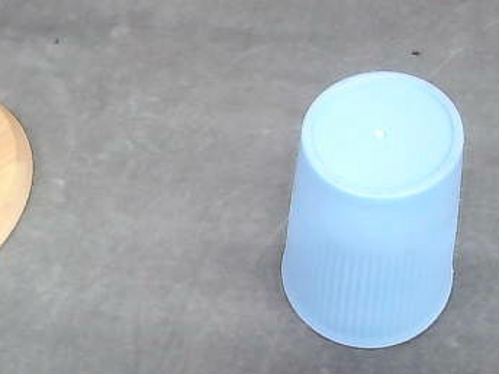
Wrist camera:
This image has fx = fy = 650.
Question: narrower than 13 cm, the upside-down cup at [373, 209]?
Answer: Yes

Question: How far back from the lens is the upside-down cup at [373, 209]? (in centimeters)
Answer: Around 22.5 cm

